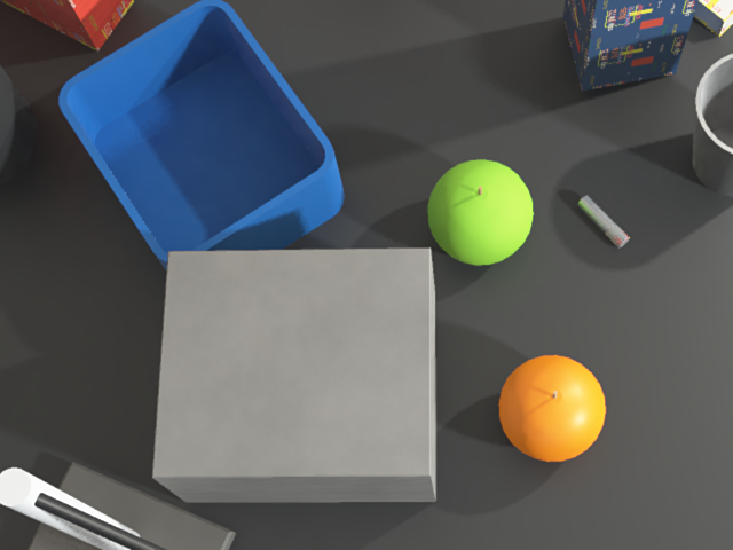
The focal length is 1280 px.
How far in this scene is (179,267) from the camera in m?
0.82

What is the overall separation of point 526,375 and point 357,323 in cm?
11.6

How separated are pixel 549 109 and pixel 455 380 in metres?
0.22

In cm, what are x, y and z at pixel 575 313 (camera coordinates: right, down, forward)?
(14.7, 2.7, 89.5)

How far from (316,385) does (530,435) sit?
0.468ft

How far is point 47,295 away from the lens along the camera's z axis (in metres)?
0.93

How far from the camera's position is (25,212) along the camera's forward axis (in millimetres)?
956

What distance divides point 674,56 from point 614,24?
0.08 metres

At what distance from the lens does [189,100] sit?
0.97 metres

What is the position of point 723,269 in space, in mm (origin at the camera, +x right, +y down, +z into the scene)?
(253, -4, 897)

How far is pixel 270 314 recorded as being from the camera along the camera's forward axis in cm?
81.0

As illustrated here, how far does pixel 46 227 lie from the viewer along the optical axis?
37.41 inches

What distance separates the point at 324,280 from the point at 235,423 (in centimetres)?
10.7

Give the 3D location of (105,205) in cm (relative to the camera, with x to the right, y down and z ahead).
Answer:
(-19.3, -5.1, 95.2)

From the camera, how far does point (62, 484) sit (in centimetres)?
87.0

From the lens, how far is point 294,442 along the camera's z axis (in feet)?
2.56

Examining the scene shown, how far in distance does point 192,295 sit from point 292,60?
0.25m

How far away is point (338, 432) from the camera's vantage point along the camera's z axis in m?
0.78
